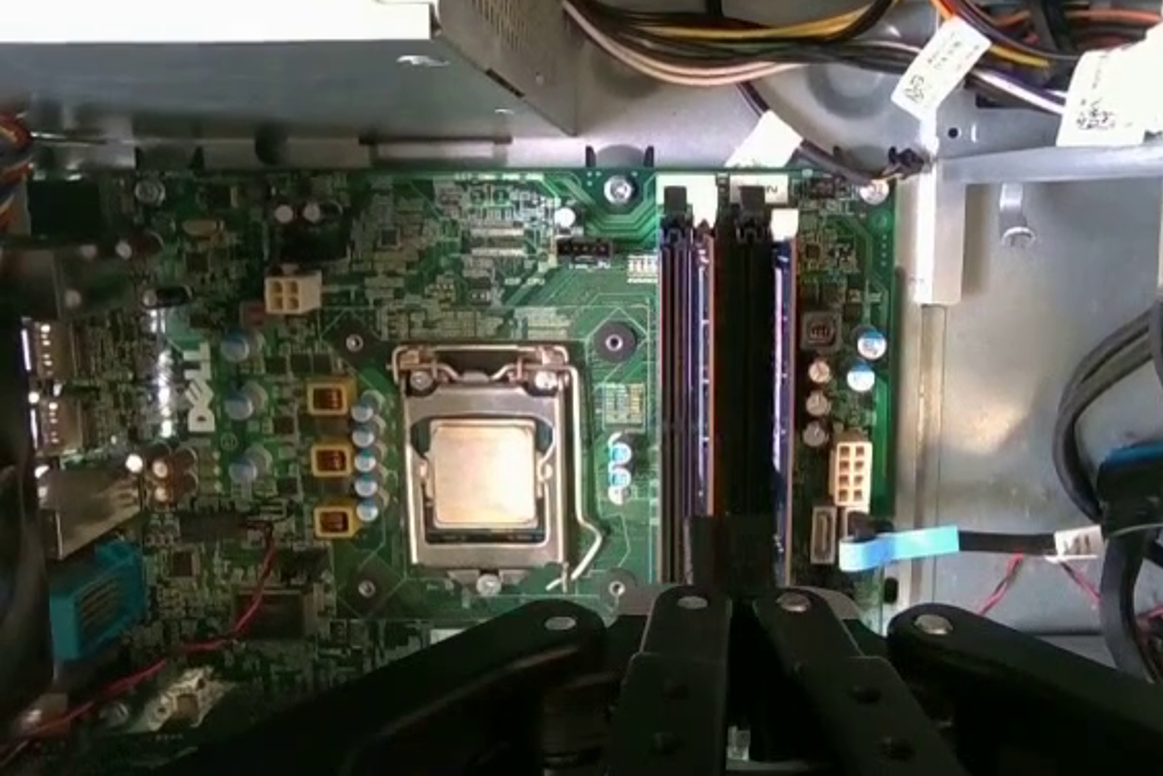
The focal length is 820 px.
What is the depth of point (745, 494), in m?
0.224
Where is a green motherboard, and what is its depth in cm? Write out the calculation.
Location: (281, 337)
Opposite edges: (57, 465), (890, 444)
Span in pixels = √((890 - 57)² + (465 - 444)²) = 833 px
Actual span ≈ 24.3 cm
Distance = focal length · actual span / span in pixels = 820 · 24.3 / 833 = 23.9 cm
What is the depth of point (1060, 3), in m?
0.217
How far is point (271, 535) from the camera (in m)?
0.233
